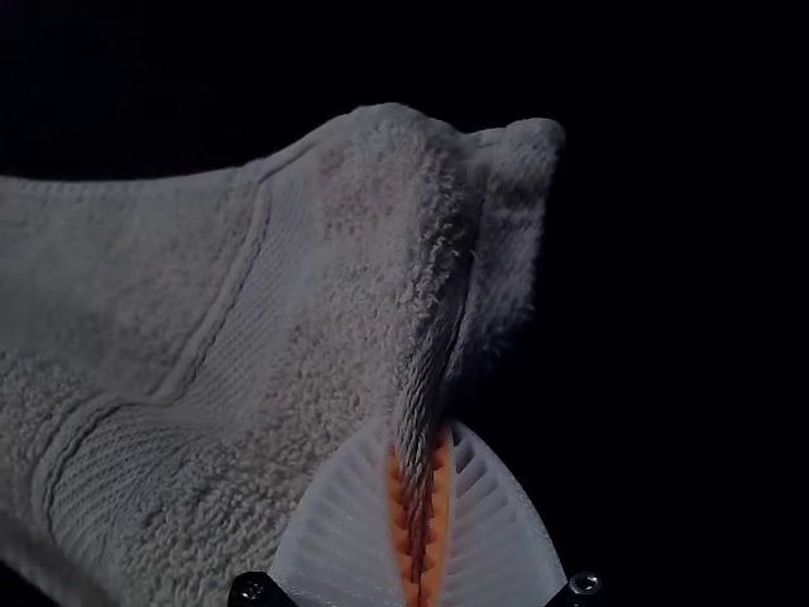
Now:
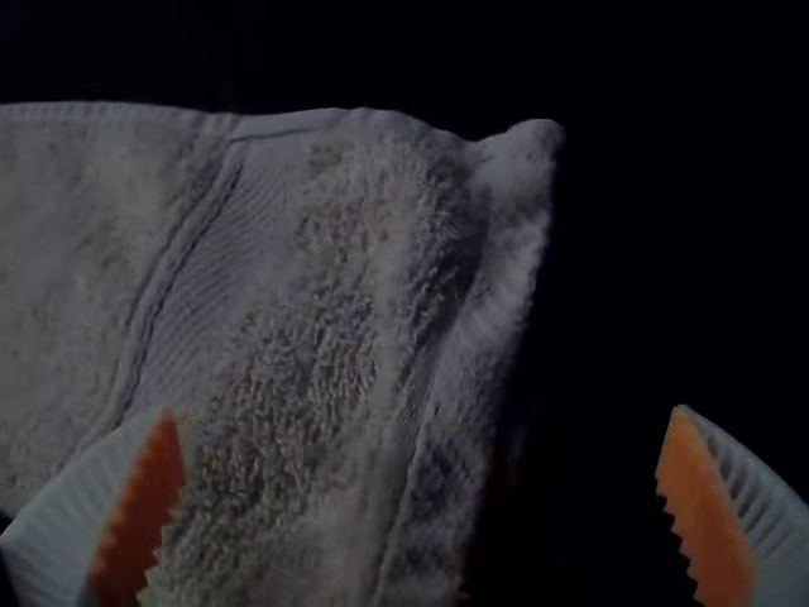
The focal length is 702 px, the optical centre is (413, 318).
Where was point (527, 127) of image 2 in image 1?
moved
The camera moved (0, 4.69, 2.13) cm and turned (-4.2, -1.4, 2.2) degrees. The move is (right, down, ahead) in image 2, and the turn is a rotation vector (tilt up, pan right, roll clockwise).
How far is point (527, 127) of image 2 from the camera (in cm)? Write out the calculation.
Match in image 1: it moved, so can't triangulate
Estimated depth ≈ 16.3 cm
